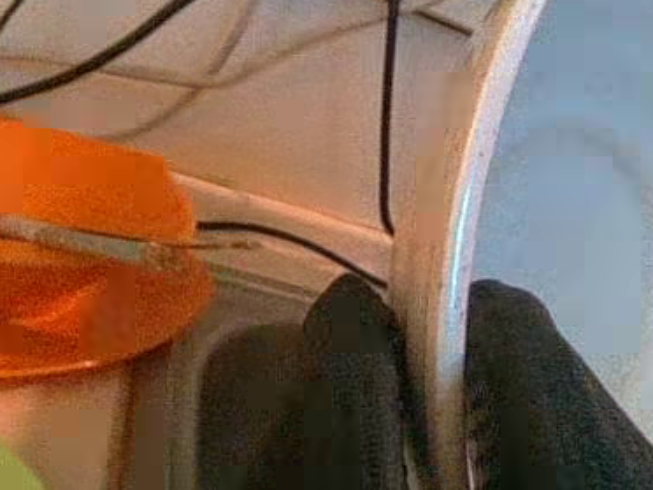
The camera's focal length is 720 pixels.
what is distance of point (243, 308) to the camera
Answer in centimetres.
Roughly 43.7 centimetres from the viewpoint.

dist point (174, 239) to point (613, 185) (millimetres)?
237 millimetres

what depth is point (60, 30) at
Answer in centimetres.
45.4 centimetres or so.

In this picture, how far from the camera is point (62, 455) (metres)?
0.267 metres.

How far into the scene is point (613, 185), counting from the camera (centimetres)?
About 15.2 centimetres.

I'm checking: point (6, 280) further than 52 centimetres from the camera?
No.

